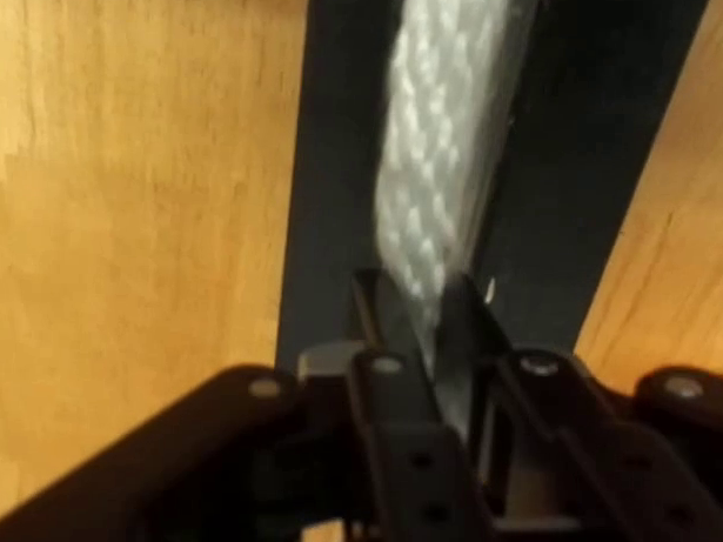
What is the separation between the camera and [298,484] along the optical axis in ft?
0.40

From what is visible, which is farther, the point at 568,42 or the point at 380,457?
the point at 568,42

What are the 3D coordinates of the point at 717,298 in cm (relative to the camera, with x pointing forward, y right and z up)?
(26.4, 10.2, -0.8)

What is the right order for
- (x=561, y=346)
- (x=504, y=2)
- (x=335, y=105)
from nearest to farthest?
(x=504, y=2) → (x=335, y=105) → (x=561, y=346)

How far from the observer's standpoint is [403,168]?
15.6cm

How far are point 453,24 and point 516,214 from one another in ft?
0.16

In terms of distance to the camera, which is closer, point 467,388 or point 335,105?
point 467,388

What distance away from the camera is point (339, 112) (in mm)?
169

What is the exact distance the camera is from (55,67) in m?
0.23

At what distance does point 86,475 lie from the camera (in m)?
0.10

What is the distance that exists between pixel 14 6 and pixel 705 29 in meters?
0.18

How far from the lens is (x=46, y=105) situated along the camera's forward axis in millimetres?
243

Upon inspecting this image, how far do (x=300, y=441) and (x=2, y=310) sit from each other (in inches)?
8.48

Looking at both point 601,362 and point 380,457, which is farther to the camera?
point 601,362

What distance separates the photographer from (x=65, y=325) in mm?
300

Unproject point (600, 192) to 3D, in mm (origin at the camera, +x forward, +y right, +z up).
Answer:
(174, 46, 15)

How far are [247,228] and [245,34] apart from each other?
6.4 cm

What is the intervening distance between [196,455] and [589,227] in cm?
10.4

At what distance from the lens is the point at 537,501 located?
0.11m

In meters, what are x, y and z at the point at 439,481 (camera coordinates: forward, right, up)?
(0.096, 0.008, -0.023)

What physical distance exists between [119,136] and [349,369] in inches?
5.82

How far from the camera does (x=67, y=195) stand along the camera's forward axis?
264 mm

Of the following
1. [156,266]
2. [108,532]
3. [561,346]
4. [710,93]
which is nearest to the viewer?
[108,532]
